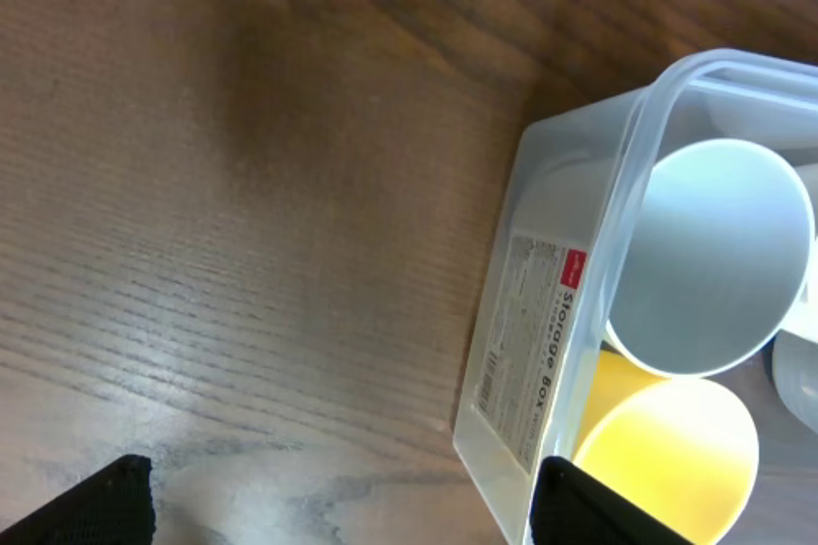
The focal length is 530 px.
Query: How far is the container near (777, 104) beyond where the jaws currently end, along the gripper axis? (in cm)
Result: Around 9.8 centimetres
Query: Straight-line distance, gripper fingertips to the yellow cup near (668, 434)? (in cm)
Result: Around 16.6 centimetres
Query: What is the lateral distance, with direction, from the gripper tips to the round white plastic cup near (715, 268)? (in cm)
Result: Right 14.5 centimetres
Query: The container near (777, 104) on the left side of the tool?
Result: Nope
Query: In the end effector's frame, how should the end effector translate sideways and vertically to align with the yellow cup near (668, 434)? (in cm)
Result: Right 12.7 centimetres / down 6.3 centimetres
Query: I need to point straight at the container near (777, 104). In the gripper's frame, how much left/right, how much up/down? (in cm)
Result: Right 13.4 centimetres / up 5.4 centimetres
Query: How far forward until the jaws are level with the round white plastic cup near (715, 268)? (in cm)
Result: Around 11.4 centimetres
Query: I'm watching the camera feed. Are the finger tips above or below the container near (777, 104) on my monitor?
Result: Below
